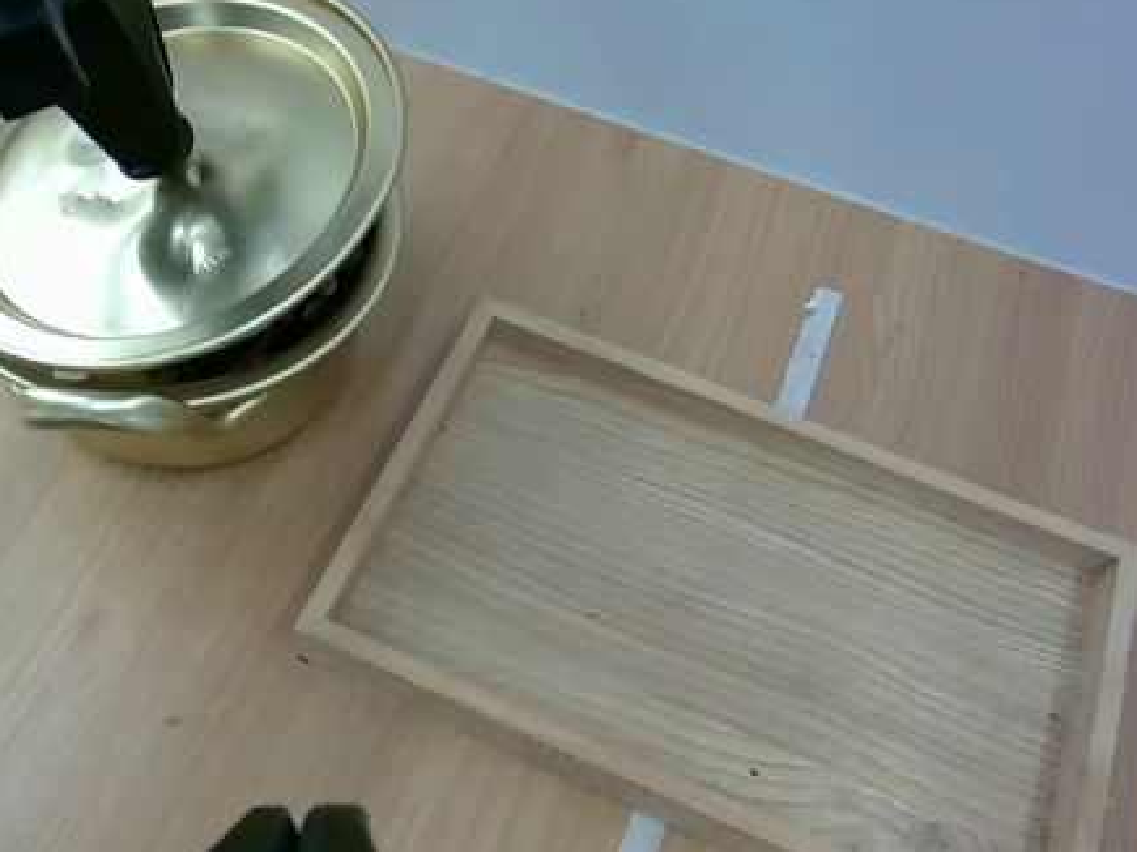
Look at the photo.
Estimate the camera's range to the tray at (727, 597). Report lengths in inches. 14.3 inches
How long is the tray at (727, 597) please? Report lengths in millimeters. 260 millimeters
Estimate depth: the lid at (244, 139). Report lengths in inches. 13.6 inches
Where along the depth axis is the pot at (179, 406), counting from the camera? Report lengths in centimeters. 31.4 centimeters
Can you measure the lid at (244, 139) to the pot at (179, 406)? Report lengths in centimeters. 10.3 centimeters
